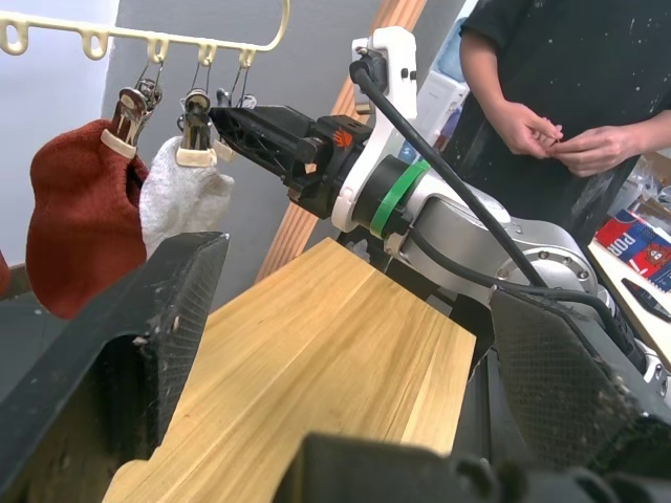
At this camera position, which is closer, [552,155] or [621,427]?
[621,427]

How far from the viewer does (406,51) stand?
0.213 metres

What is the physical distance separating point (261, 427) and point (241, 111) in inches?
10.55

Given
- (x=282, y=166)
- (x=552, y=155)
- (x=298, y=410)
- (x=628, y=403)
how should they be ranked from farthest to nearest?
(x=552, y=155) > (x=298, y=410) > (x=282, y=166) > (x=628, y=403)

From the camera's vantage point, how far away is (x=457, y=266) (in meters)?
0.223

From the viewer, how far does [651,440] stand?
0.058 m

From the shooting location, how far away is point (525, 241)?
0.217 m

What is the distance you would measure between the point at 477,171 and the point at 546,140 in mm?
147

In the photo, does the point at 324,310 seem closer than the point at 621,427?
No

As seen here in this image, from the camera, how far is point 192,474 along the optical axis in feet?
1.013

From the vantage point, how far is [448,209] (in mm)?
224

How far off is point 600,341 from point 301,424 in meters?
0.351

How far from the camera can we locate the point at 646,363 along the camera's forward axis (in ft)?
0.643

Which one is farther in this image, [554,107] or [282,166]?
[554,107]

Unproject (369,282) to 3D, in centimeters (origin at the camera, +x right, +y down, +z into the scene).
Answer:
(5.0, 4.7, 61.6)

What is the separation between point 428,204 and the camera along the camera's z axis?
0.753ft

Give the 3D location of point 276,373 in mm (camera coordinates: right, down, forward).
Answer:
(-61, 126, 424)

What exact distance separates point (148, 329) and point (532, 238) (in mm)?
208

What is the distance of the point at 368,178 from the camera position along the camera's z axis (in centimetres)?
23.2

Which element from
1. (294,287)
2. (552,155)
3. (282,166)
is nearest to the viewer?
(282,166)

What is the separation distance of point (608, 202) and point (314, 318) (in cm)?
71.1

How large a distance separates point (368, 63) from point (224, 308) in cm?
35.0

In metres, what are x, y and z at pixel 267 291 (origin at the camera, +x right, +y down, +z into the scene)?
(-0.087, 0.053, 0.533)
